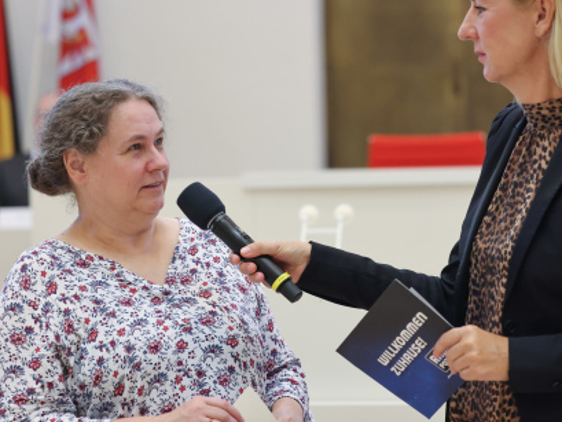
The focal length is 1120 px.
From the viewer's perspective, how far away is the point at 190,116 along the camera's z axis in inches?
314

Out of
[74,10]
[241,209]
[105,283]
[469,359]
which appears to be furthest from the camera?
[74,10]

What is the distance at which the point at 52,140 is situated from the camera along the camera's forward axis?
6.81 ft

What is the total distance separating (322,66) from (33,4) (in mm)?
2100

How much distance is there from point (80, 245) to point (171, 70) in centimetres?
608

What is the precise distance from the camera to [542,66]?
5.35 feet

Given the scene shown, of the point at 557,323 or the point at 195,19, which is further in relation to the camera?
the point at 195,19

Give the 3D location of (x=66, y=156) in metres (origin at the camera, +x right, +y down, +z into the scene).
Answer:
(-0.39, -0.10, 2.06)

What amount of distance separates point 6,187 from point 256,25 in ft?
6.91

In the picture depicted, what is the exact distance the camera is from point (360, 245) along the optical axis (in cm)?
374

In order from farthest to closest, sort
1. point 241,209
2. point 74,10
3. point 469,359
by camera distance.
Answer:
point 74,10, point 241,209, point 469,359

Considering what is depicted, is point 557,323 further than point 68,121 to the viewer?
No

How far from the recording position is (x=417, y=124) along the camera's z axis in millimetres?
7930

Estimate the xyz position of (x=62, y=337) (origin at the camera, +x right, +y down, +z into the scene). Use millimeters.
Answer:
(-364, 211, 1883)

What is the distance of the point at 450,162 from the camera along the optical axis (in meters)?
5.16

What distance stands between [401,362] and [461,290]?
0.57 ft

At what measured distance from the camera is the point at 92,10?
7769 mm

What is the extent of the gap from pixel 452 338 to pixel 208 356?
58cm

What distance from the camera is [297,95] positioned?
790 centimetres

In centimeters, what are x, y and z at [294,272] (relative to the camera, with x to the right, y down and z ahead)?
(2, 10, 186)

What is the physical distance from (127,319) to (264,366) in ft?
1.01

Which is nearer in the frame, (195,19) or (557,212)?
(557,212)

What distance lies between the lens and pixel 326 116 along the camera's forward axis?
8074 mm
